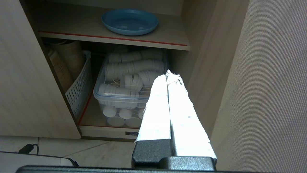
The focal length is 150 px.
[request] Work out how far the white perforated basket near (x=79, y=88) is from the camera's viewpoint.
[reply] about 0.695 metres
[request] From the camera, how far is pixel (x=217, y=79)?
[reply] about 0.319 metres
[request] From this vantage point, how far off is pixel (x=248, y=101)?
[reply] about 0.231 metres
[request] Is pixel (x=7, y=65) nearer the camera than pixel (x=65, y=94), or is it the reverse?
[reply] pixel (x=7, y=65)
[request] Camera-to-pixel (x=202, y=107) range?
[reply] about 0.386 metres
[request] Farther one, pixel (x=91, y=130) or pixel (x=193, y=98)?
[reply] pixel (x=91, y=130)
